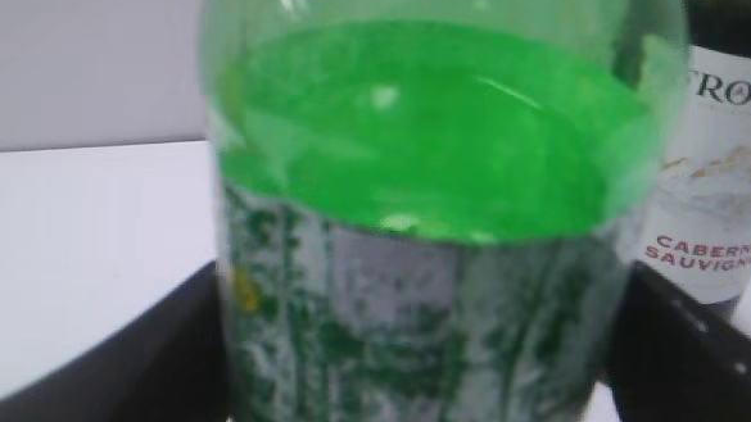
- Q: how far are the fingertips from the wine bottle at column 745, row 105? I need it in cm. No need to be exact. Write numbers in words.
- eleven centimetres
